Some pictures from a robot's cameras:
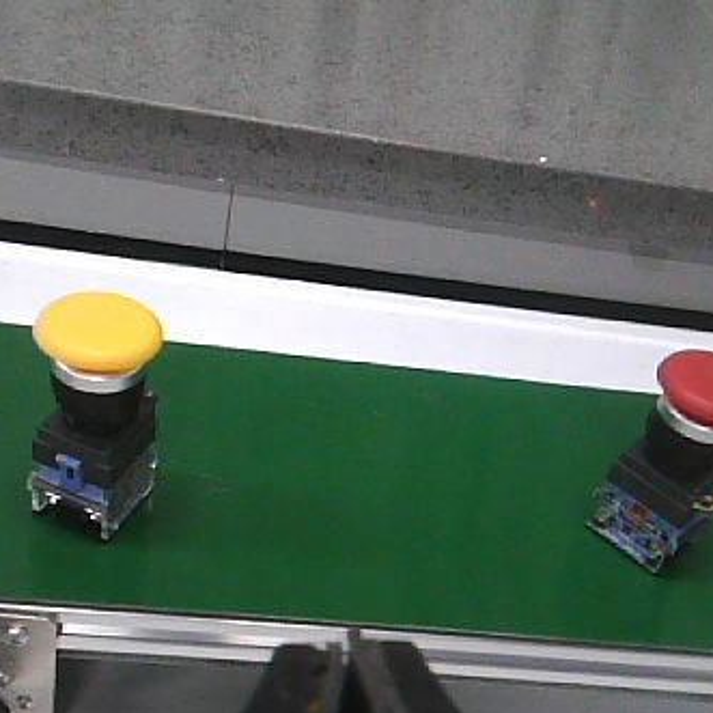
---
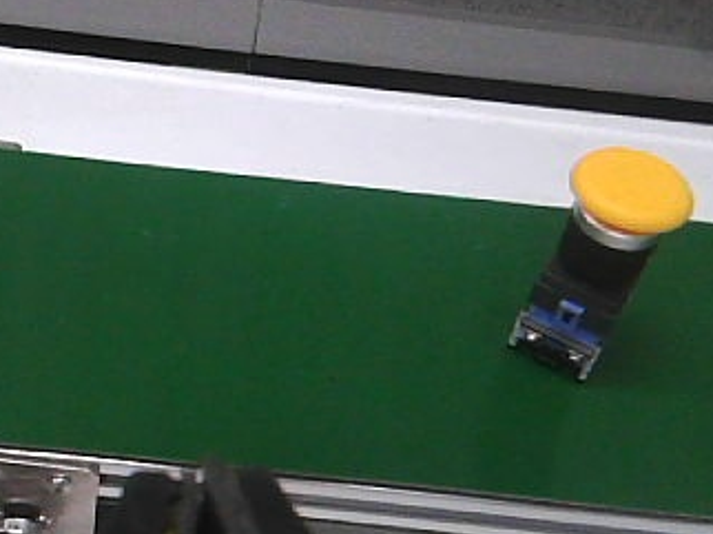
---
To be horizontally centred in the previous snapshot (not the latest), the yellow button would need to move right.
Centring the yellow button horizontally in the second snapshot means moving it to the left.
